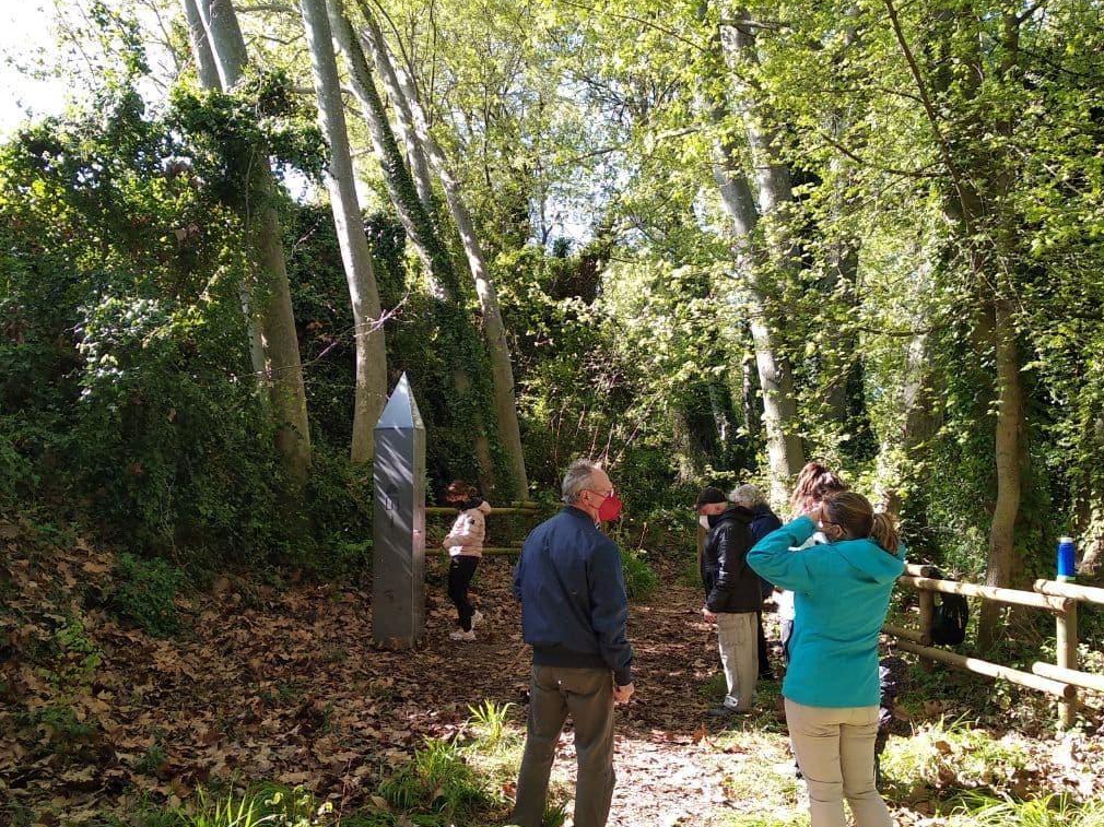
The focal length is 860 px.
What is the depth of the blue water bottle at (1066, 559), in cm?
573.4
